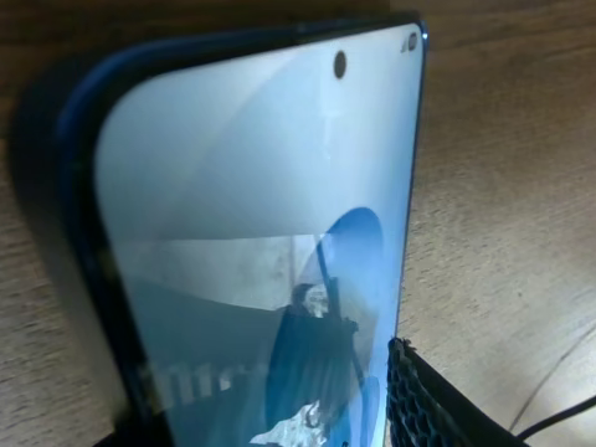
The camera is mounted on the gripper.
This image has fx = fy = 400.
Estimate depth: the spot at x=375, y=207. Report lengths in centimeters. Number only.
8.9
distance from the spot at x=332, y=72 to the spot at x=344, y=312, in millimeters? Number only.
54
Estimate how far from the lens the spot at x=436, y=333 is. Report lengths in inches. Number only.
5.5
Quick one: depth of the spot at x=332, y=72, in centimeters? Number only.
6.9
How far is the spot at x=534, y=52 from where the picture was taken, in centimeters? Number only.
10.4
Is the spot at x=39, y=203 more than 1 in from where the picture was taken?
yes
